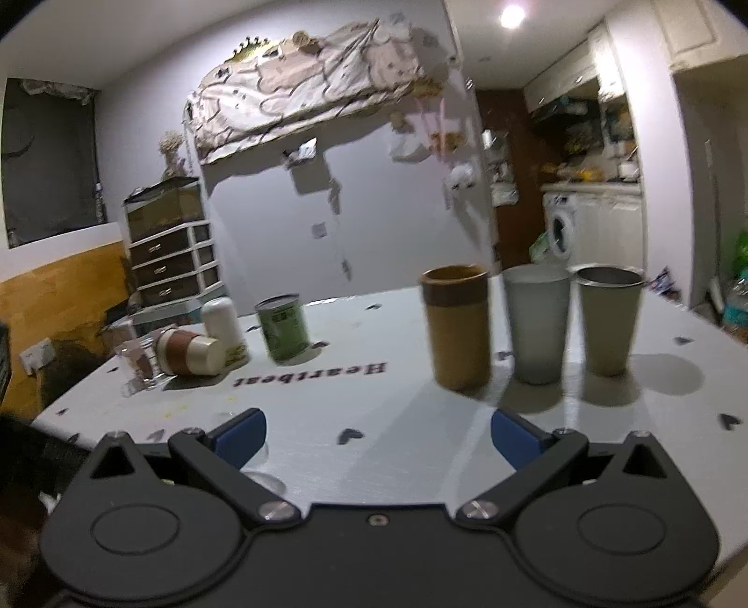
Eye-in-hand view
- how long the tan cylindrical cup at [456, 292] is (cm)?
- roughly 12.8 cm
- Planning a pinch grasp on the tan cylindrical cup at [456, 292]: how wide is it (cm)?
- roughly 6.0 cm
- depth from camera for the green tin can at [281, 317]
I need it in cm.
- roughly 48.4 cm
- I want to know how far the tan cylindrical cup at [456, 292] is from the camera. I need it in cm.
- roughly 30.7 cm
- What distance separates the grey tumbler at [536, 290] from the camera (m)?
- roughly 0.287 m
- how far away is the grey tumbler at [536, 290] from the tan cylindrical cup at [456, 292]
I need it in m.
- roughly 0.073 m
